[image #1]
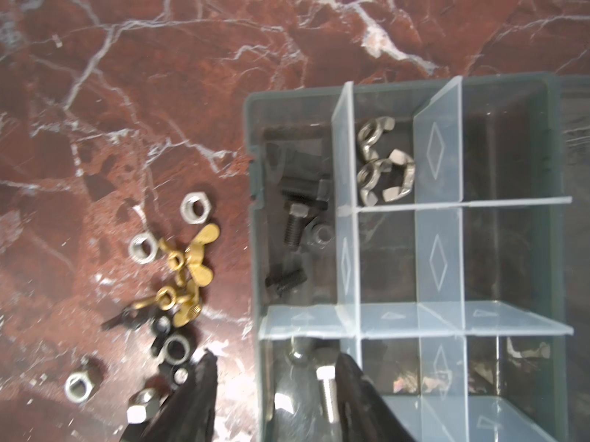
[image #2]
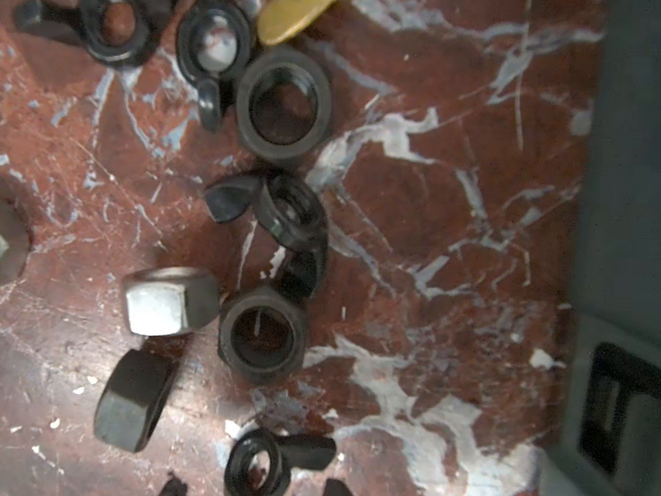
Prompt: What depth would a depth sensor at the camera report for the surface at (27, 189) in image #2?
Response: I'd say 3.9 inches.

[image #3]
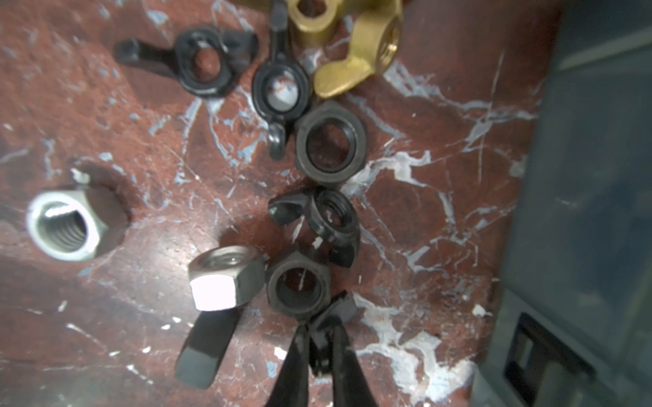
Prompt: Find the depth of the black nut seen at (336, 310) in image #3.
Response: The depth is 3.6 inches.

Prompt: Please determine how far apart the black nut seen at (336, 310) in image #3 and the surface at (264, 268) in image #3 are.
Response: About 1.3 inches, straight-line.

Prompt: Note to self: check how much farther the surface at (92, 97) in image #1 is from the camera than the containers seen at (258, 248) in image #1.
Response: Roughly 1.4 inches farther from the camera.

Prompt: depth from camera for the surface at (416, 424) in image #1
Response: I'd say 8.0 inches.

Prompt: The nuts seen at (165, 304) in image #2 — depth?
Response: Roughly 3.4 inches from the viewpoint.

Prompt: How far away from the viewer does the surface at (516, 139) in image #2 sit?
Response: It's roughly 4.5 inches from the lens.

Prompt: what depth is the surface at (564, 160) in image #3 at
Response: Roughly 2.9 inches from the viewpoint.

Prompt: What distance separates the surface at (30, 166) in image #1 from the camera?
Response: 8.1 inches.

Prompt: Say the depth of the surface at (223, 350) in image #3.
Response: About 3.2 inches from the camera.

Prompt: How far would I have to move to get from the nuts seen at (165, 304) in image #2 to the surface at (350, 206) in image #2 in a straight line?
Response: approx 2.2 inches

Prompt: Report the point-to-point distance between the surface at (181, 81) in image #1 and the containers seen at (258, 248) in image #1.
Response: Estimated: 6.1 inches.

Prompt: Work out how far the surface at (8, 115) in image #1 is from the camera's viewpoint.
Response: About 8.1 inches.

